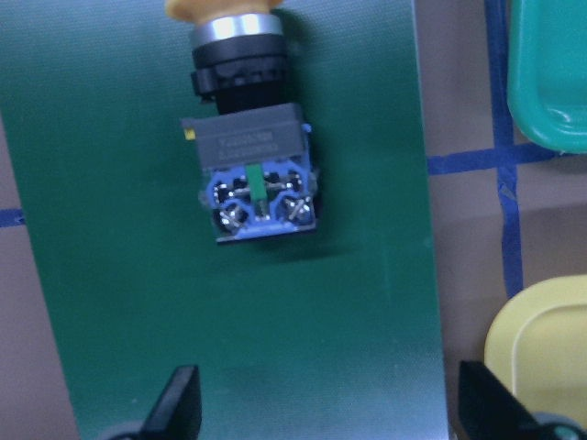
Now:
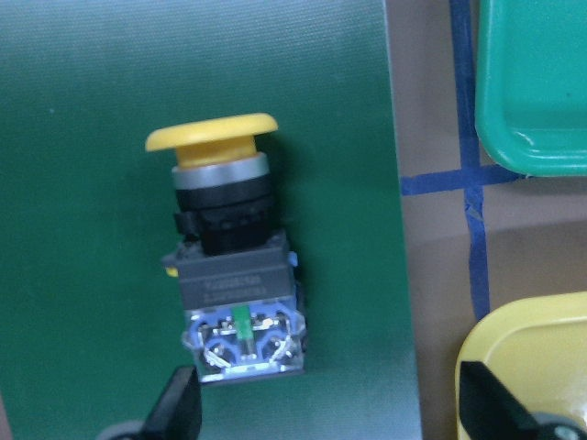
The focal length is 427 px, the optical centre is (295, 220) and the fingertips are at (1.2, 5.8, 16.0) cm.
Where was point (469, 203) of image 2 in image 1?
[502, 183]
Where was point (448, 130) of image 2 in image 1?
[481, 109]
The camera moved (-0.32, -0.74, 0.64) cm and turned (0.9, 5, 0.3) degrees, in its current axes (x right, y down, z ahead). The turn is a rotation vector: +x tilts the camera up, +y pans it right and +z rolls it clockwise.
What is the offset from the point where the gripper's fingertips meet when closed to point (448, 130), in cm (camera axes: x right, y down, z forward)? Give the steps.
Same point in image 1: (481, 109)
Lens distortion: small
With the camera's turn undone = (481, 109) rotated by (-0.9, -5, -0.3) degrees = (437, 119)
Parallax in x = 437 − 448 = -11 px
Pixels from centre = 437 − 295 = 142 px
Depth = (focal length × move right − pixels from centre × move ahead) / parallax = (427 × (-0.32) − 142 × 0.64) / (-11) = (-136.64 − 90.88) / (-11) = -227.52 / (-11) = 20.7 cm
Right of the camera = (x − centre x) × depth / focal length = (448 − 295) × 20.7 / 427 = 7.4 cm
Down from the camera = (y − centre y) × depth / focal length = (130 − 220) × 20.7 / 427 = -4.4 cm
Offset = (right, down, depth) − fingertips = (7.4, -4.4, 20.7) − (1.2, 5.8, 16.0) = (6.2, -10.2, 4.7) cm
If I closed now, would that point be between the fingertips? no
